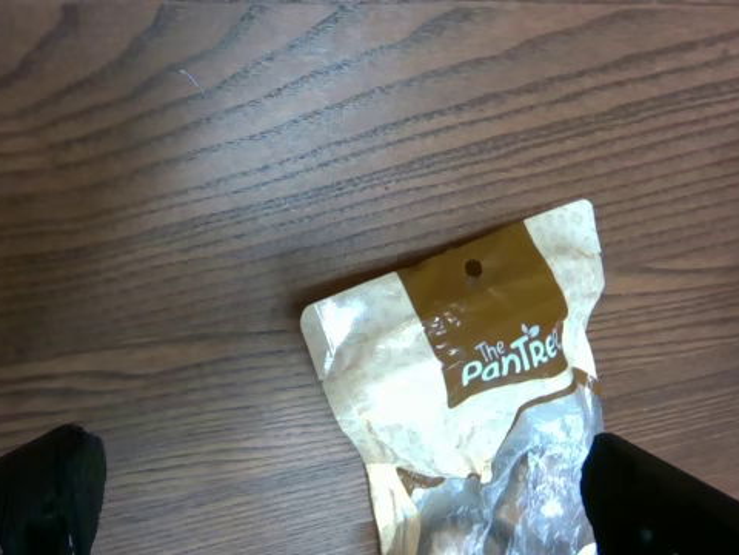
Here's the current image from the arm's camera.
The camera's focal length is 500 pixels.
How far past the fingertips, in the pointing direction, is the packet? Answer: 0.090m.
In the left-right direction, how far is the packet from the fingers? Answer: Something like 0.044m to the right.
